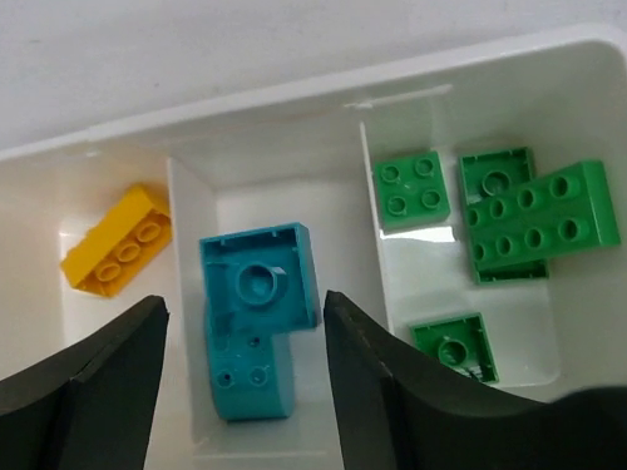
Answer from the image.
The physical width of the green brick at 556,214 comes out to 30mm.
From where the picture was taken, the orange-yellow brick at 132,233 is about 265mm away.
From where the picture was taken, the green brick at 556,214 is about 183mm away.
